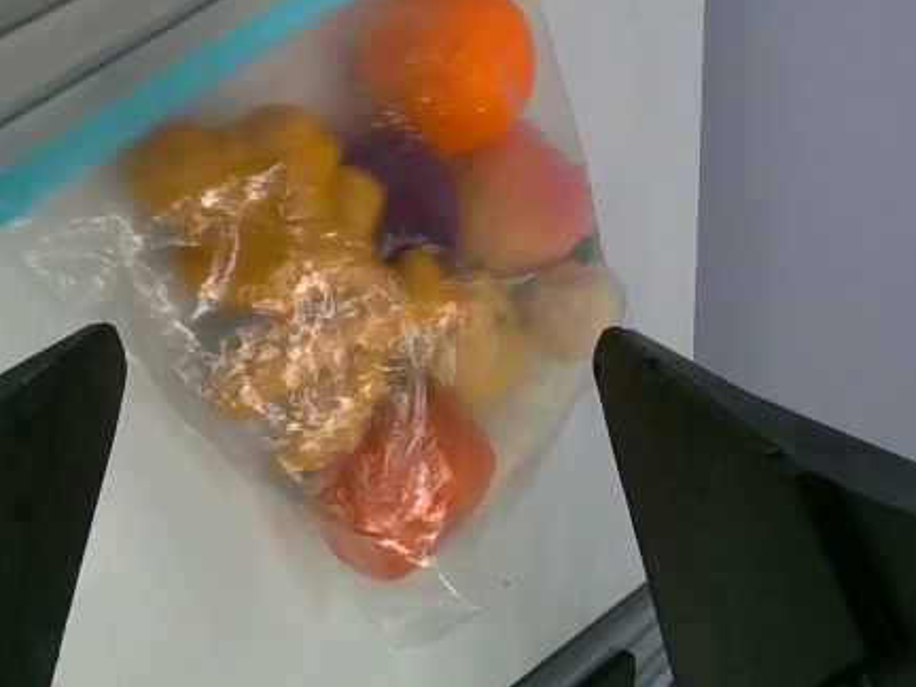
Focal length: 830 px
Horizontal direction for moving the food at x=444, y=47 to the light-blue zip strip? (left/right)
left
is the robot hand on the right or left of the bag at x=331, y=227 in this shot?
right
To get the bag at x=331, y=227 onto the food, is the required image direction down or up?
up
